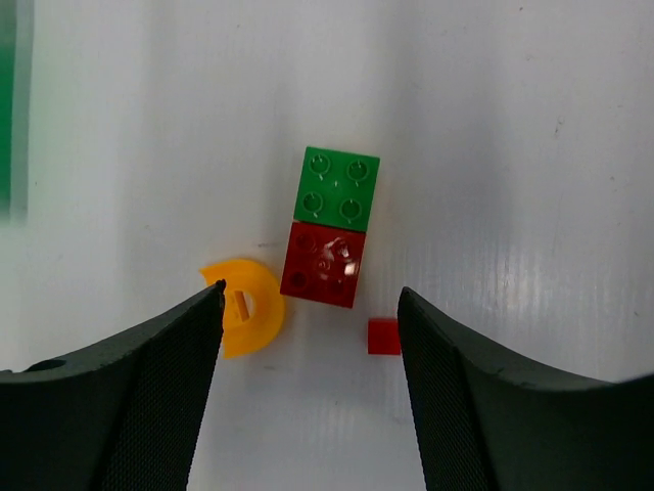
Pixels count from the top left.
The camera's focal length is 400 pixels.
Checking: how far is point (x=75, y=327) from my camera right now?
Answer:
about 22.4cm
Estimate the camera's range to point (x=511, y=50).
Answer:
about 19.5cm
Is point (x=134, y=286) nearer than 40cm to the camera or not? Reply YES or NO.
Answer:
YES
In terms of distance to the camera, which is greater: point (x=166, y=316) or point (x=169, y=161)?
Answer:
point (x=169, y=161)
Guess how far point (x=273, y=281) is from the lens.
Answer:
about 20.3cm
